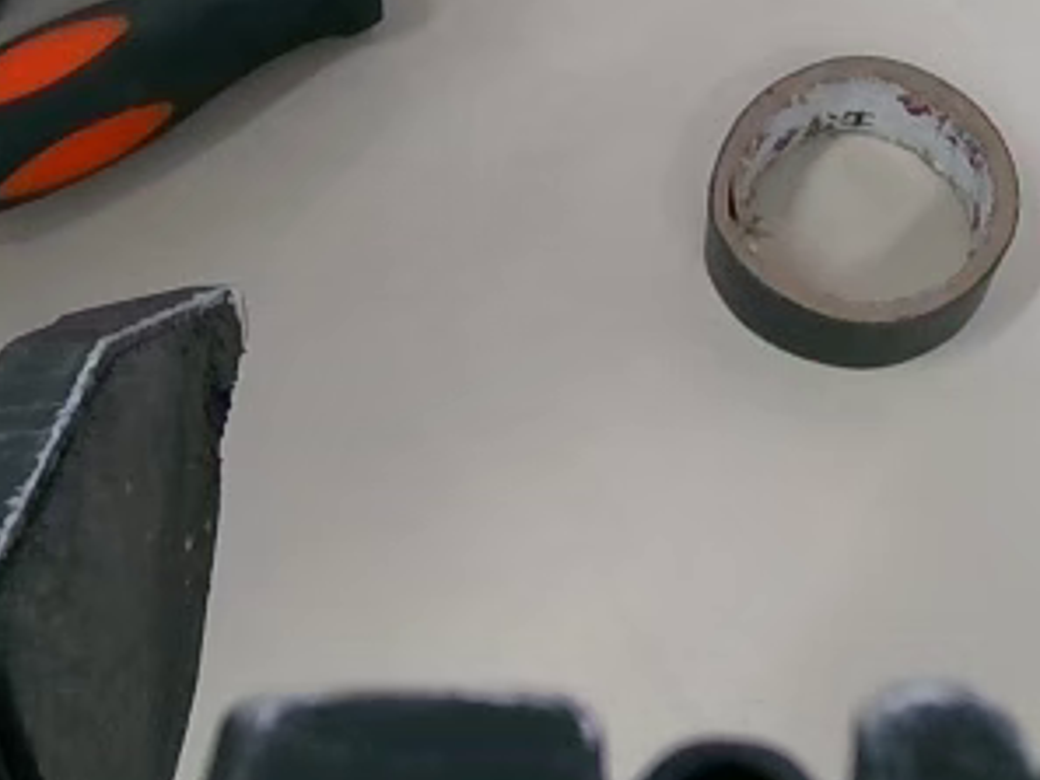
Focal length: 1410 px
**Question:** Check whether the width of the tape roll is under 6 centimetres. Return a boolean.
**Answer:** True

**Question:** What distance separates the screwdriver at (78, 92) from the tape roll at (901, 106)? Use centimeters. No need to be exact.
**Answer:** roughly 14 centimetres

